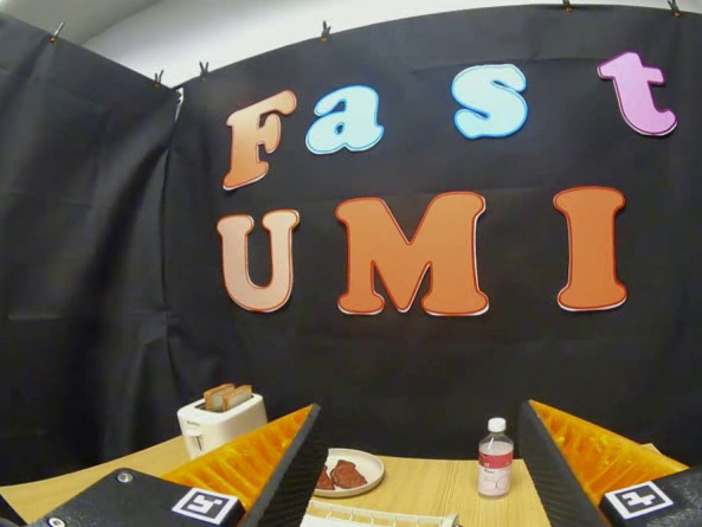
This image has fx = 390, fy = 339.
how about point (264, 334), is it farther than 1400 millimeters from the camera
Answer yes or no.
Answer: no
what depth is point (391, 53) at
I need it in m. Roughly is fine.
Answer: 0.91 meters
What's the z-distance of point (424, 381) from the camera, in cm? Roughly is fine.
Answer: 81 centimeters
